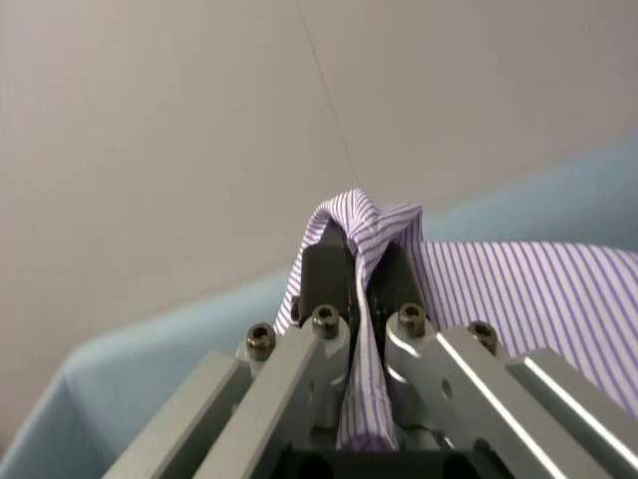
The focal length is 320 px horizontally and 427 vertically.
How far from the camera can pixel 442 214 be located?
1.755ft

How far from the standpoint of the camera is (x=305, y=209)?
607mm
